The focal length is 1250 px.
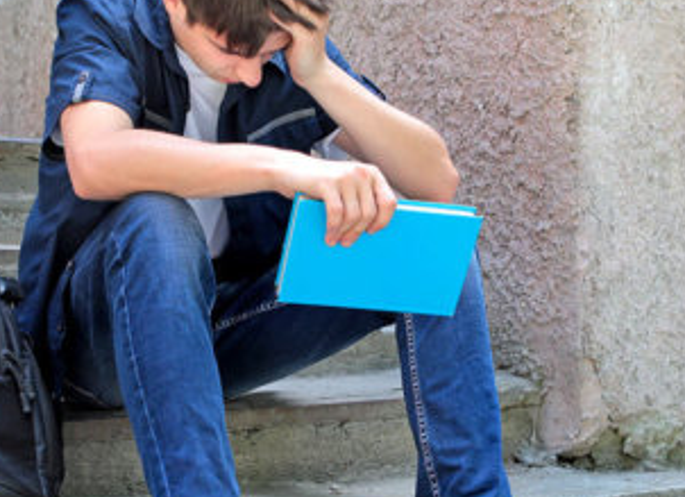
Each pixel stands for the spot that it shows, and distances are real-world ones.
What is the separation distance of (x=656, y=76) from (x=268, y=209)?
3.03ft

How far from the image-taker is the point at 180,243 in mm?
1672

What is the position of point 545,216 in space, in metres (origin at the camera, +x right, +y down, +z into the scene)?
(0.39, -0.06, 2.47)

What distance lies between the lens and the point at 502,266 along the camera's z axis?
2.56 m

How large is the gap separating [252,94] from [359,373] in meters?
0.90

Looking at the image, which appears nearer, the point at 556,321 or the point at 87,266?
the point at 87,266

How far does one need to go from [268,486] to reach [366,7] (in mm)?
1191

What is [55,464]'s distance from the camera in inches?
68.5

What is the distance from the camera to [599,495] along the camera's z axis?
2195 mm

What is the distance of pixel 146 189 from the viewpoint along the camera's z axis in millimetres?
1728

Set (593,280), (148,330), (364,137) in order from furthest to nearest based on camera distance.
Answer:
(593,280) → (364,137) → (148,330)

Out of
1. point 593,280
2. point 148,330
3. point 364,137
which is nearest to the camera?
point 148,330

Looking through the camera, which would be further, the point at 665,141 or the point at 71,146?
the point at 665,141

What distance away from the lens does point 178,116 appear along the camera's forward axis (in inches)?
76.6

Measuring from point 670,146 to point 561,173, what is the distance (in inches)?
10.1

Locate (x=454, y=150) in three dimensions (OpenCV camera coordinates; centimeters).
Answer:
(23, -20, 265)

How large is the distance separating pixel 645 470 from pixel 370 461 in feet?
1.79

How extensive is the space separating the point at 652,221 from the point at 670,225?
50mm

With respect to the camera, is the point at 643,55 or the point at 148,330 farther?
the point at 643,55

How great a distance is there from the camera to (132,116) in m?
1.80

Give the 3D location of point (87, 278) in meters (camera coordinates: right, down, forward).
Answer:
(-0.37, 0.04, 1.80)

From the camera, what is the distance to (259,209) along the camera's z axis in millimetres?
2042

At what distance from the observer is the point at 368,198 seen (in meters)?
1.64
